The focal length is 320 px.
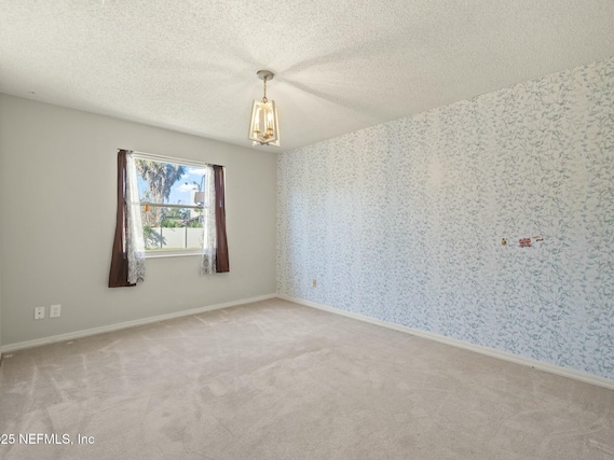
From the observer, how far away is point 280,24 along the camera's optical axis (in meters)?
2.01

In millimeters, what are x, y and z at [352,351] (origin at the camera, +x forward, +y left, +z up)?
(3048, -443, -1178)

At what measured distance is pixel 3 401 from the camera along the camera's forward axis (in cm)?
222

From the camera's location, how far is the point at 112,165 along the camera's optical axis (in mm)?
3787

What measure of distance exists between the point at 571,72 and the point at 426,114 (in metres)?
1.25

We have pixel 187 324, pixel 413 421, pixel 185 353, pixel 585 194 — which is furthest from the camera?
pixel 187 324

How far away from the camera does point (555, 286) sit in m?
2.54

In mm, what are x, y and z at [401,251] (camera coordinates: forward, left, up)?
(3628, -1105, -250)

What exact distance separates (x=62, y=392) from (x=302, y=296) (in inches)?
122

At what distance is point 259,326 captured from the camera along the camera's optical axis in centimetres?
383

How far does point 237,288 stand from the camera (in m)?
4.95

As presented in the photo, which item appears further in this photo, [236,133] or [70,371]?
[236,133]

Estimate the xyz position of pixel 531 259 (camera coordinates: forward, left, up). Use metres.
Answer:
(2.67, -1.95, -0.25)

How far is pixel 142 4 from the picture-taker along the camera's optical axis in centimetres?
188

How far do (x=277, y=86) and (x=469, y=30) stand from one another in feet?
5.19

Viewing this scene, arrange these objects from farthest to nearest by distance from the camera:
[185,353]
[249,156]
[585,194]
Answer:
[249,156] → [185,353] → [585,194]

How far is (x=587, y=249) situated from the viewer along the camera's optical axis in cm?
238

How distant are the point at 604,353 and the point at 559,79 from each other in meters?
2.19

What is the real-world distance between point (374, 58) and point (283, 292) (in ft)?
12.6

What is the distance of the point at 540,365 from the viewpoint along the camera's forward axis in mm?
2612

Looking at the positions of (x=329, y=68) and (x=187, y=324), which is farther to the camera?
(x=187, y=324)

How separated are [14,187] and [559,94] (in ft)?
16.4

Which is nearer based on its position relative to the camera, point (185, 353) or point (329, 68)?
point (329, 68)
